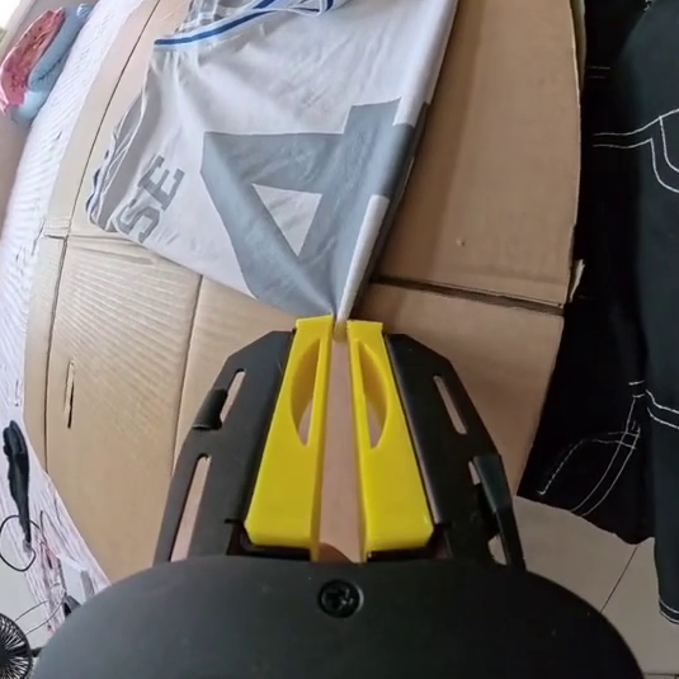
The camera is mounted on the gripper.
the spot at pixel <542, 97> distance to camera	19 centimeters
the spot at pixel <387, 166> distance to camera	22 centimeters
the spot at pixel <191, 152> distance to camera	36 centimeters
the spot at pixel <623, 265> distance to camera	18 centimeters
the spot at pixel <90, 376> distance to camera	50 centimeters
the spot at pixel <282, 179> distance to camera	28 centimeters
